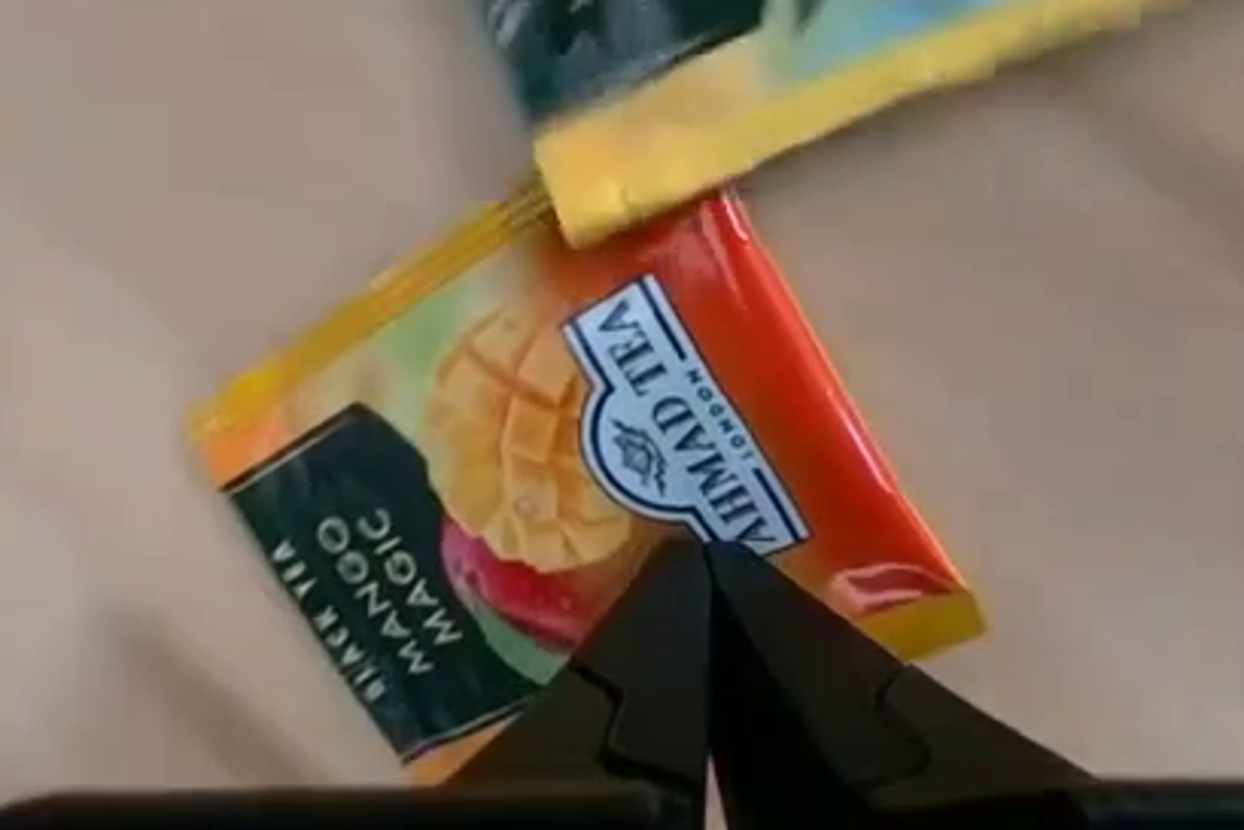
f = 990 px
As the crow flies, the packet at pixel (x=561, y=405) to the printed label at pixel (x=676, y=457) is 13 mm.
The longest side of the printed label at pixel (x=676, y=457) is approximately 28 mm.
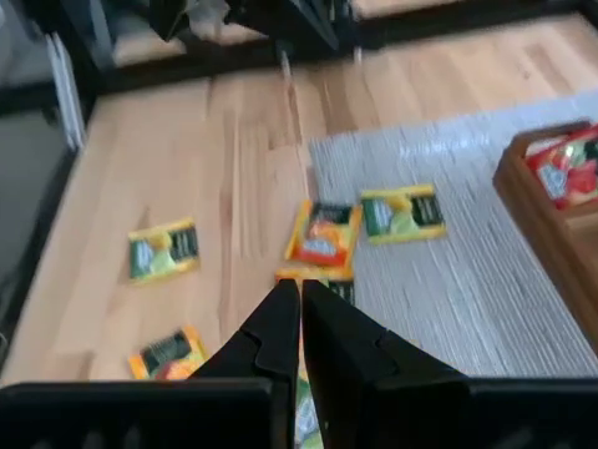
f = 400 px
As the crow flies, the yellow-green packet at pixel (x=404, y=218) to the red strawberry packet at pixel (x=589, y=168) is 156 mm.
